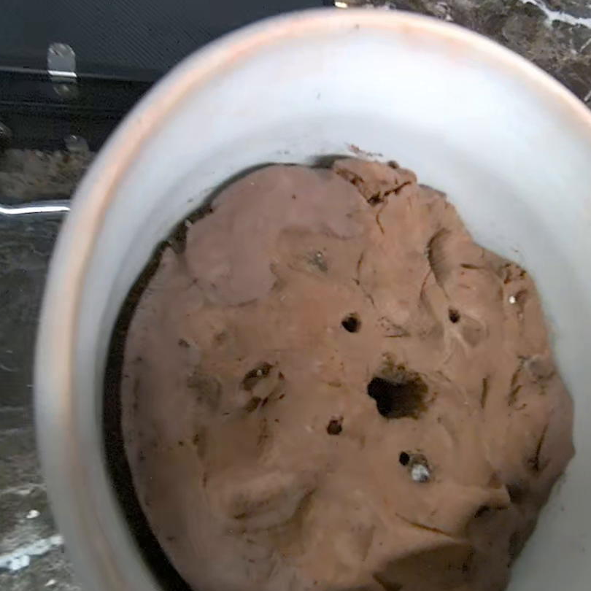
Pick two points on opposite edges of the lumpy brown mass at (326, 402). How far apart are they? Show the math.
True span ≈ 17.2 cm
Opposite edges: (136, 305), (539, 510)
Span in pixels = √((539 − 136)² + (510 − 305)²) = 452 px
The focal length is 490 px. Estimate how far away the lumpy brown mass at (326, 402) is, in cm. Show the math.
Distance = focal length × true span ÷ span in pixels = 490 × 17.2 ÷ 452 = 18.6 cm
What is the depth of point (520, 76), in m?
0.158
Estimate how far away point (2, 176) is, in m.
0.267
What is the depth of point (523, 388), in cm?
20.4
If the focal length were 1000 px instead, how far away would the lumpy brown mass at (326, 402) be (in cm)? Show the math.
Distance = focal length × true span ÷ span in pixels = 1000 × 17.2 ÷ 452 = 38.1 cm
